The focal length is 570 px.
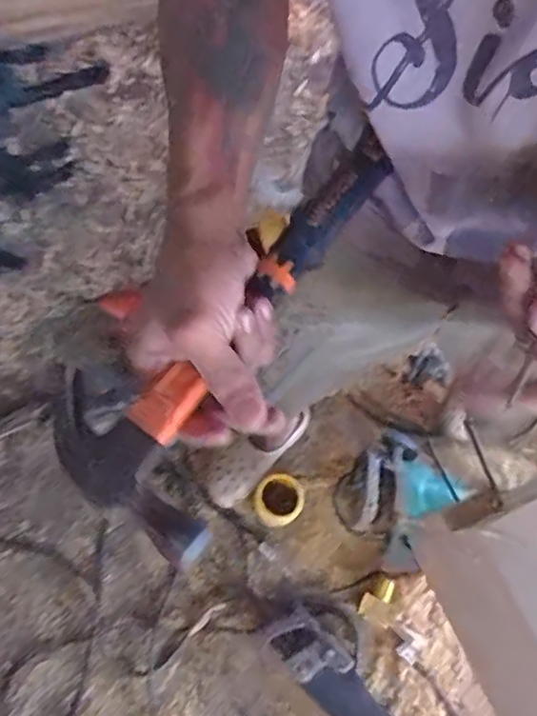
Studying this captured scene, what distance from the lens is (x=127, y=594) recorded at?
119.0cm

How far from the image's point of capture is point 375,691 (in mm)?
1131

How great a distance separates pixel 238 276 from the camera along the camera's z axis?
1.128 ft

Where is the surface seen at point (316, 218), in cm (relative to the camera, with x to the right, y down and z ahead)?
(3.2, -9.2, 37.4)

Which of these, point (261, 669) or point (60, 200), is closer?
point (261, 669)

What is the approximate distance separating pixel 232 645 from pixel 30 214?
120.1 centimetres

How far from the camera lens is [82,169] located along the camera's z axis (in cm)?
160.0

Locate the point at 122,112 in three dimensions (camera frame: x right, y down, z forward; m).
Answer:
(-0.426, -0.715, 1.654)

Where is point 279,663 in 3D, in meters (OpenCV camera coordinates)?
(0.022, 0.615, 1.143)

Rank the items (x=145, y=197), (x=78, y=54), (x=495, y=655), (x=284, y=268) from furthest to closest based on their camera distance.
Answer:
(x=78, y=54) > (x=145, y=197) > (x=495, y=655) > (x=284, y=268)

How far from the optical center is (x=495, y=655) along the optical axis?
1.414 ft

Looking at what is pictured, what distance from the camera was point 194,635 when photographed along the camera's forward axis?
3.796 feet

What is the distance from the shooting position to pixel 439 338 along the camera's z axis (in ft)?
2.346

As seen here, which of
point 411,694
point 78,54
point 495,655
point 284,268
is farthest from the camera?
point 78,54

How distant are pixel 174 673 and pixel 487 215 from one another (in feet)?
3.553

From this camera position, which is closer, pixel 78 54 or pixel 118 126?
pixel 118 126

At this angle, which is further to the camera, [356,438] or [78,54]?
[78,54]

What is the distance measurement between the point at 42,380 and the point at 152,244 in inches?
17.75

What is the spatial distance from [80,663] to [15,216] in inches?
44.11

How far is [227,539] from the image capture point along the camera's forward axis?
1.235m

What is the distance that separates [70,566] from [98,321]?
1.746 ft

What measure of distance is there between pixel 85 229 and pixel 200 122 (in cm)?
126.9

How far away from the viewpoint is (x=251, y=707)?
111.5cm
